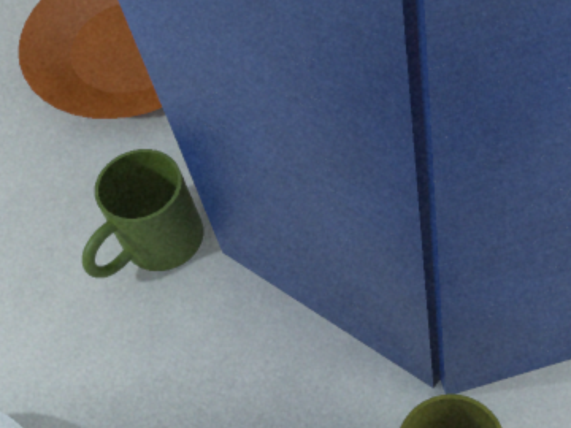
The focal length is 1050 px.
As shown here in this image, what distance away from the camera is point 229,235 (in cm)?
81.9

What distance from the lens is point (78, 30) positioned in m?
1.014

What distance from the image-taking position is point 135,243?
83.0 centimetres

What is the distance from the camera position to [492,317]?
26.51 inches

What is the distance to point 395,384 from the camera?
782mm

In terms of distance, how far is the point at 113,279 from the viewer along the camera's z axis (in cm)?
86.9

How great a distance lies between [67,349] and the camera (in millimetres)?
841

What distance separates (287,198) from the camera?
68.0 centimetres

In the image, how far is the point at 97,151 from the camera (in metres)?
0.940
